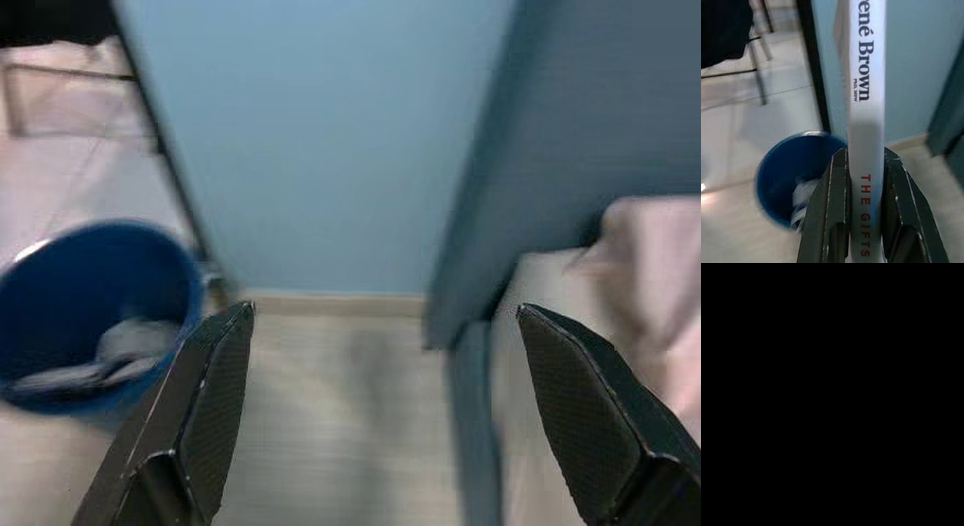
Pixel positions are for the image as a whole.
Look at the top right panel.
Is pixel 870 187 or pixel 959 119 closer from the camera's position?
pixel 870 187

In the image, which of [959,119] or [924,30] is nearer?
[924,30]

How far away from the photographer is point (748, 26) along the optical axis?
2.876 feet

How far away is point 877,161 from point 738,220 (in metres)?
0.886

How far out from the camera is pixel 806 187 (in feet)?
2.525

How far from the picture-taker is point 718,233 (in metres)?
0.813

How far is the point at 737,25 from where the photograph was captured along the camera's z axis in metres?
0.828

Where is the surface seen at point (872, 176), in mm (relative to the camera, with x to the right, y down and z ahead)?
(13, 14, 71)

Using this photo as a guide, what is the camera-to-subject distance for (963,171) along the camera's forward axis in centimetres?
76.9

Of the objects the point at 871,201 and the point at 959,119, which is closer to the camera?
the point at 871,201

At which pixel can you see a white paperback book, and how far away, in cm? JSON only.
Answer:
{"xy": [866, 127], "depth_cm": 6.7}

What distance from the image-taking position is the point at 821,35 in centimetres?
47.2

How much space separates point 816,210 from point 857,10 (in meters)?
0.059

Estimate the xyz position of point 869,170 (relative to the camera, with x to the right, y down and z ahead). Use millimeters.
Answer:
(12, 12, 70)

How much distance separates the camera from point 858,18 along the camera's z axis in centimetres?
6.4

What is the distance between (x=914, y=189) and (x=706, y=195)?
98.5 centimetres

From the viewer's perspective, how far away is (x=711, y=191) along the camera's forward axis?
35.21 inches

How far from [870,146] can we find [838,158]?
0.059ft
